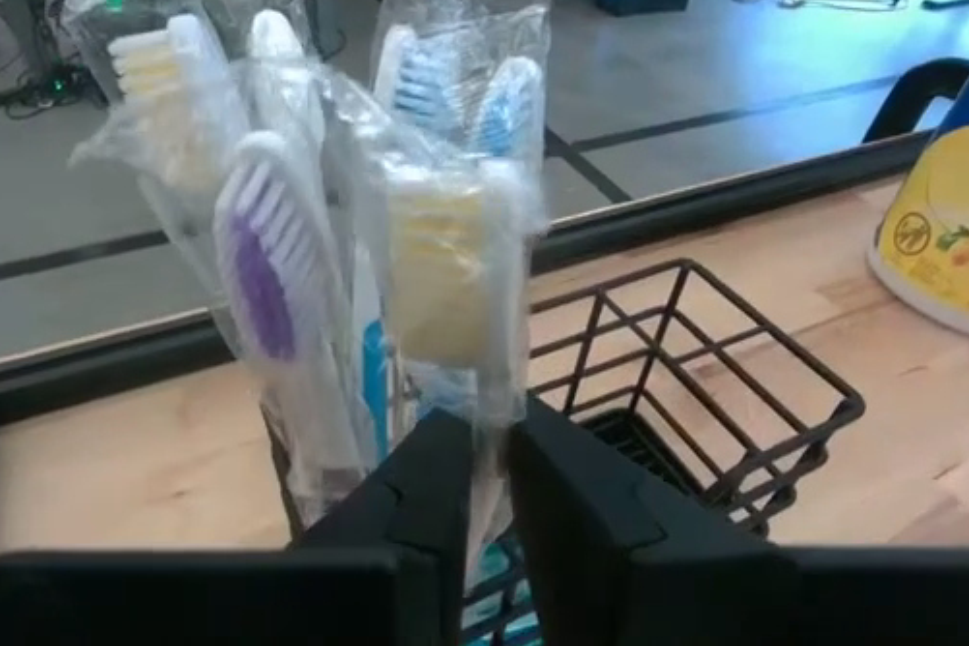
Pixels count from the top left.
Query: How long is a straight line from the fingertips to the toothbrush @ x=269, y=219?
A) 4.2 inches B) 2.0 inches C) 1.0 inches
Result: B
